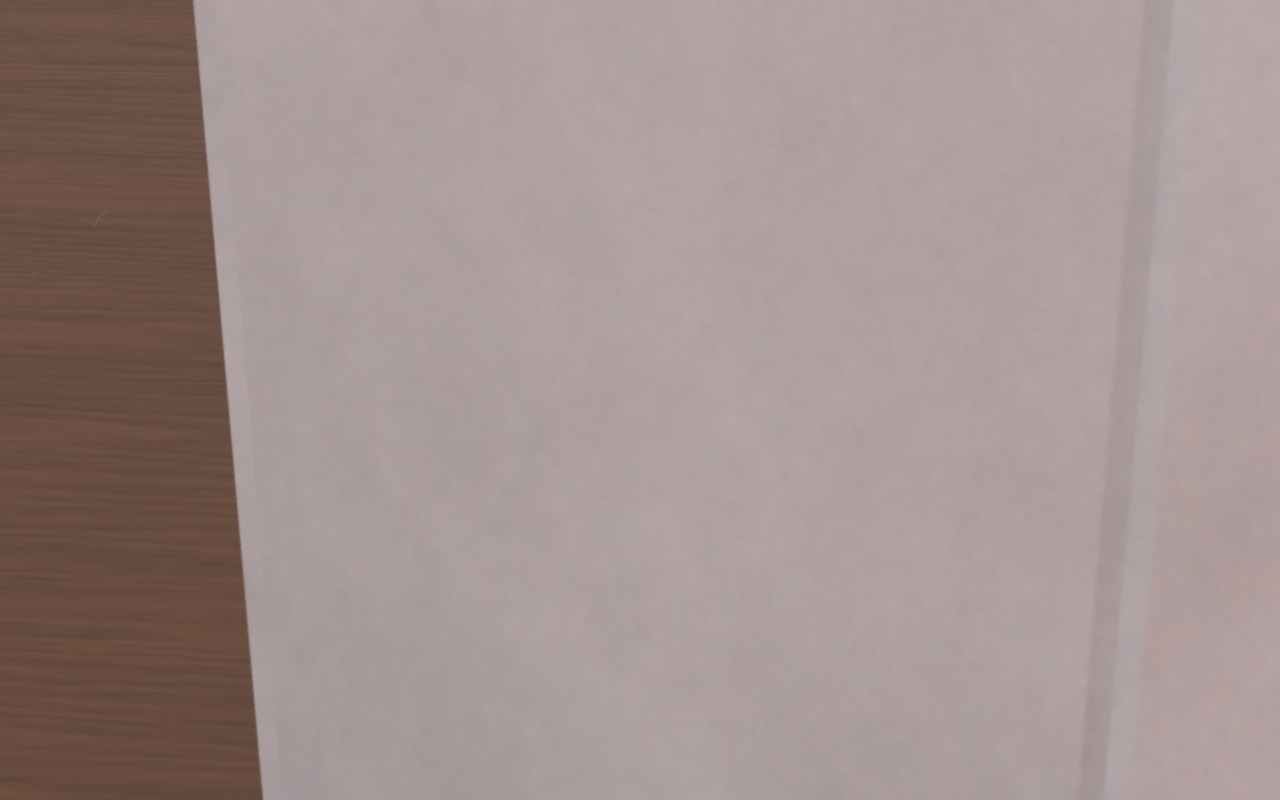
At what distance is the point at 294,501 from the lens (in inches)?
15.72

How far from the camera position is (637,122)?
315mm

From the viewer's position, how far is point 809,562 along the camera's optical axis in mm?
318

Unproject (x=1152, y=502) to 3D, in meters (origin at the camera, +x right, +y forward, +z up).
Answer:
(0.054, 0.282, -0.011)

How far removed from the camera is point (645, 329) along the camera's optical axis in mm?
326

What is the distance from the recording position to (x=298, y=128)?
0.37m

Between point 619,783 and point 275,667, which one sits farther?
point 275,667

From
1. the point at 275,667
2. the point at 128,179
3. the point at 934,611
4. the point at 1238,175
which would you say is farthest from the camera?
the point at 128,179

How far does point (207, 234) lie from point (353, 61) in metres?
0.32

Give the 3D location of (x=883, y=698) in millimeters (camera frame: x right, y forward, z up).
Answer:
(29, 316, -35)

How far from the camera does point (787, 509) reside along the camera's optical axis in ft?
1.04

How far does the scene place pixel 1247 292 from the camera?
28.1cm

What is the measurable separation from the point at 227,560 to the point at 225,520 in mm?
16

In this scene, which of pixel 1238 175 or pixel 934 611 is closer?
pixel 1238 175

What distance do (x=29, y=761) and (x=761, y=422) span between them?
0.661 ft

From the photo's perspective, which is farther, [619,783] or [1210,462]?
[619,783]

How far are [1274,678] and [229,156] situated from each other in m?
0.16

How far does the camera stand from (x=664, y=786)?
0.35 metres

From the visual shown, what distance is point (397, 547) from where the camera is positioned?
38.3 cm

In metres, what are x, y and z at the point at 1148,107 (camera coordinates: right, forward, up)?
(0.050, 0.262, 0.029)

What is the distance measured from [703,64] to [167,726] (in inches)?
8.54

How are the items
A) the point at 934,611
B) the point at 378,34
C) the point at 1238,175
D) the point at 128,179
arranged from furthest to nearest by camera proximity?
the point at 128,179, the point at 378,34, the point at 934,611, the point at 1238,175

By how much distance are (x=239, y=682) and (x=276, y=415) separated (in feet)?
0.35
